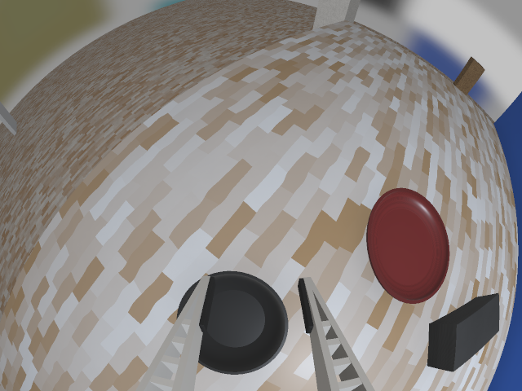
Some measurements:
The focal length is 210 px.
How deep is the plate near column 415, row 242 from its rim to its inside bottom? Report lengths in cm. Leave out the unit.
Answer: 1.5
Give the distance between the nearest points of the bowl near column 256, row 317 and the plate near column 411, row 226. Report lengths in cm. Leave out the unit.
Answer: 10.1
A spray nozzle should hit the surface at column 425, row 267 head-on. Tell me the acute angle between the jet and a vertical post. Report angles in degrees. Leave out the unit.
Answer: 1
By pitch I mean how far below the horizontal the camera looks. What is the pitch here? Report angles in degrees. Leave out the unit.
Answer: 64
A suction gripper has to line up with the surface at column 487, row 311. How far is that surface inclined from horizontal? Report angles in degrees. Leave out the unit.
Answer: 0
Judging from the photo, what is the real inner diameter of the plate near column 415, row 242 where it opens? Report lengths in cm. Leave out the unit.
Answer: 13.6
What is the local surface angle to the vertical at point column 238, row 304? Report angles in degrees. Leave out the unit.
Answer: 90
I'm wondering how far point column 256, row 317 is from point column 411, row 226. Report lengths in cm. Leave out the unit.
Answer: 21.7
